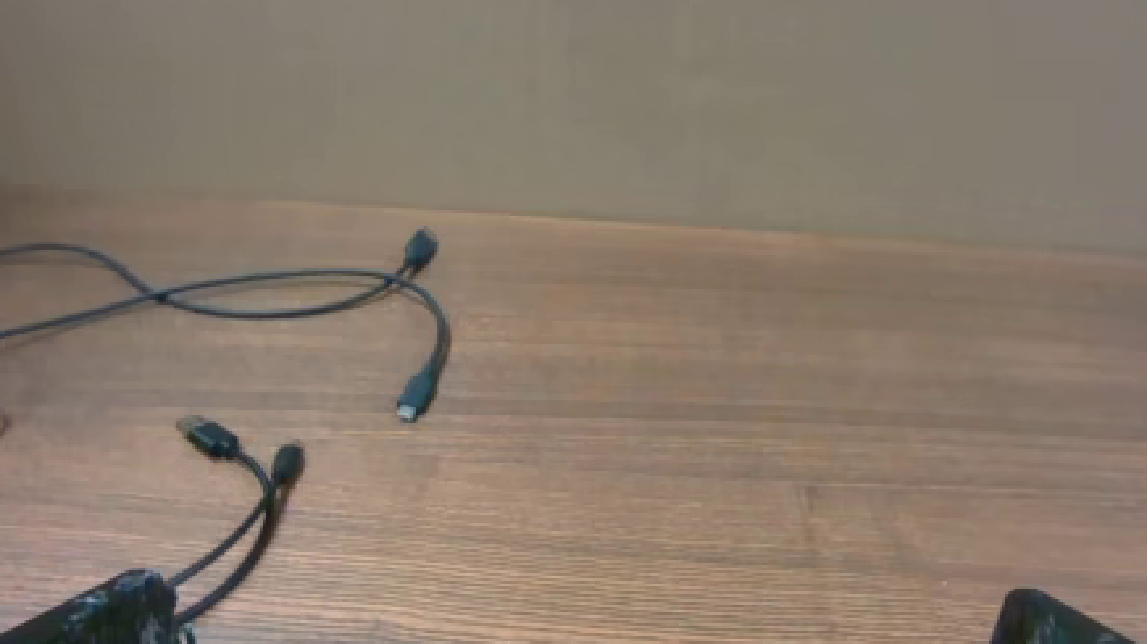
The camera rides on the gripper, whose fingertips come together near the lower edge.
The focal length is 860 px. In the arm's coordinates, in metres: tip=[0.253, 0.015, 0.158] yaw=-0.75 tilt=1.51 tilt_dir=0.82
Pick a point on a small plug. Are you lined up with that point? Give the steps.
Small plug: pixel (206, 435)
Going straight down, the gripper lands: below the image
Gap right in the image ~ -0.170 m
Gap up in the image ~ 0.242 m
Image right, in the arm's axes = (cos(yaw), sin(yaw)) = (cos(-0.75), sin(-0.75)) = (0.732, -0.682)
Image up, in the arm's axes = (-sin(yaw), cos(yaw)) = (0.682, 0.732)
Move = gap right * image right + gap up * image up = -0.170 * (0.732, -0.682) + 0.242 * (0.682, 0.732) = (0.041, 0.293) m
New position = tip + move = (0.253, 0.015) + (0.041, 0.293) = (0.294, 0.308) m
Distance to move = sqrt(0.041**2 + 0.293**2) = 0.296 m
Lined up (within 0.02 m)? 0.296 >= 0.02, so no
